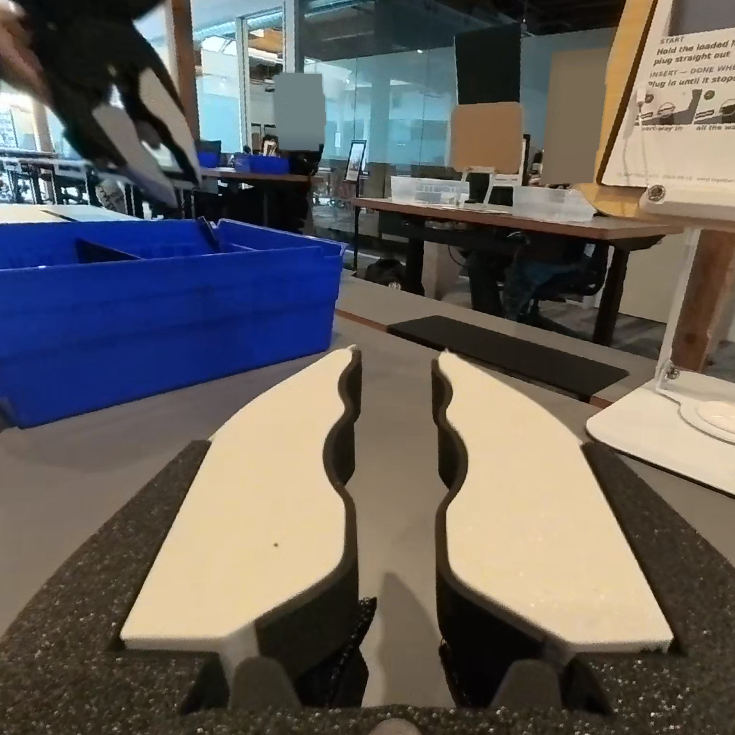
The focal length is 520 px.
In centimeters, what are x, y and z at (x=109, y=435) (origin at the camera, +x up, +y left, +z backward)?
(-4.6, 16.5, -33.9)

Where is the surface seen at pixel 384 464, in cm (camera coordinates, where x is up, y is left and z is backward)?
(-6.3, -1.1, -31.9)

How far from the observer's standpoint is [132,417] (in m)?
0.364

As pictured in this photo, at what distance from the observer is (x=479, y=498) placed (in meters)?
0.080

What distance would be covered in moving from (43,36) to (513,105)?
1.770 m

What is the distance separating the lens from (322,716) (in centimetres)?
4.9

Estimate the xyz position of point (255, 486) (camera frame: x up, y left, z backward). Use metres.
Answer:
(-0.020, 0.018, -0.084)

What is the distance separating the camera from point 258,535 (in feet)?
0.246

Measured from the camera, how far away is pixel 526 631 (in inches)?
2.38

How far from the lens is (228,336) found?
0.427 metres

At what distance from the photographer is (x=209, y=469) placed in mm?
88

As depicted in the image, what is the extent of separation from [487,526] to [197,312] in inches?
14.19

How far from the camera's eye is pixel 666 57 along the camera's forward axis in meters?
0.385

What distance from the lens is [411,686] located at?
177 millimetres
